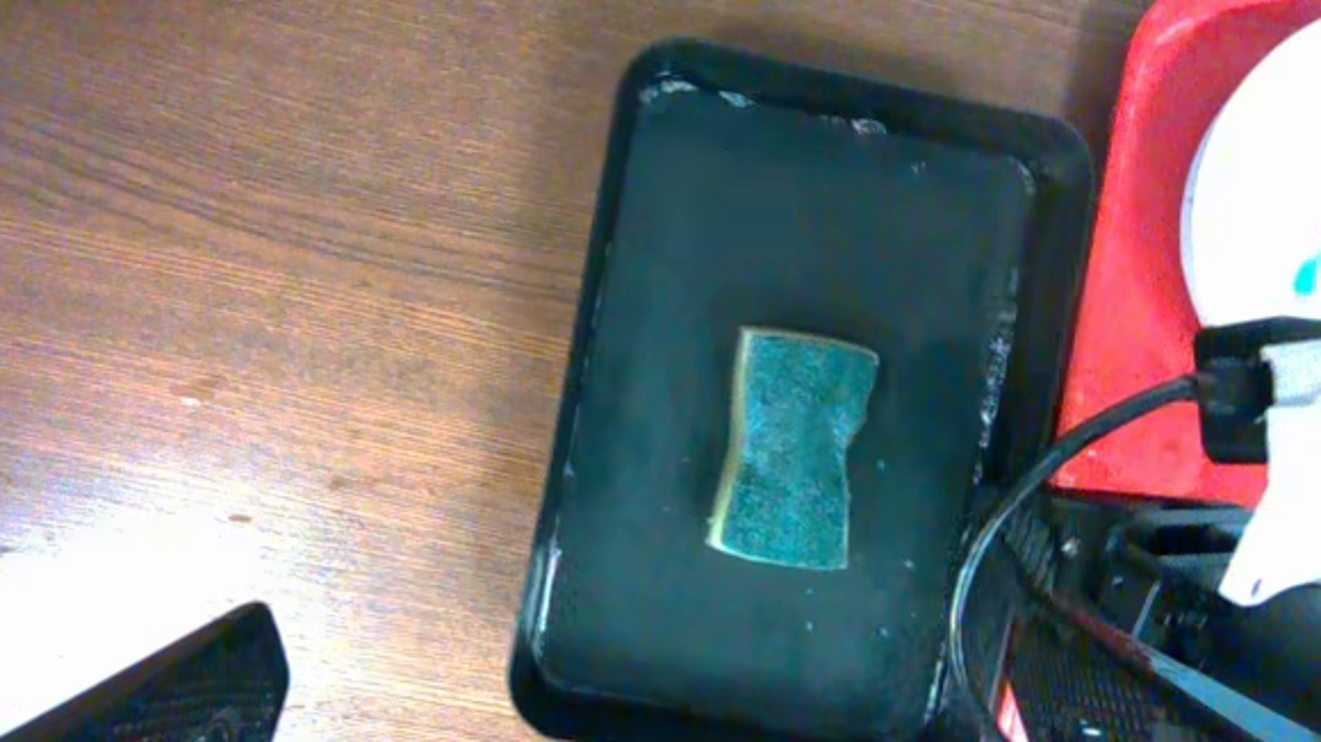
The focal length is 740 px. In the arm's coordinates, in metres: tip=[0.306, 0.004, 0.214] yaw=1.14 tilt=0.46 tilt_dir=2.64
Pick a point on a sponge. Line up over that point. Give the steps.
Sponge: pixel (800, 374)
Going straight down, the gripper lands at: (634, 457)
Offset right in the image ≈ 0.066 m
Offset up in the image ≈ 0.036 m
Image right, in the arm's axes = (cos(yaw), sin(yaw)) = (cos(1.14), sin(1.14)) = (0.418, 0.909)
Image up, in the arm's axes = (-sin(yaw), cos(yaw)) = (-0.909, 0.418)
Move = offset right × image right + offset up × image up = 0.066 × (0.418, 0.909) + 0.036 × (-0.909, 0.418) = (-0.005, 0.075) m
New position = tip + move = (0.306, 0.004) + (-0.005, 0.075) = (0.301, 0.079) m
Distance to move = √((-0.005)² + 0.075²) = 0.075 m
Lined up to begin with (within 0.02 m)? 0.075 ≥ 0.02, so no
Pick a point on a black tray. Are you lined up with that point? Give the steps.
Black tray: pixel (837, 205)
Going straight down, the gripper lands at: (634, 457)
Offset right in the image ≈ 0.087 m
Offset up in the image ≈ 0.108 m
Image right, in the arm's axes = (cos(yaw), sin(yaw)) = (cos(1.14), sin(1.14)) = (0.418, 0.909)
Image up, in the arm's axes = (-sin(yaw), cos(yaw)) = (-0.909, 0.418)
Move = offset right × image right + offset up × image up = 0.087 × (0.418, 0.909) + 0.108 × (-0.909, 0.418) = (-0.062, 0.124) m
New position = tip + move = (0.306, 0.004) + (-0.062, 0.124) = (0.244, 0.128) m
Distance to move = √((-0.062)² + 0.124²) = 0.139 m
Lined up (within 0.02 m)? 0.139 ≥ 0.02, so no
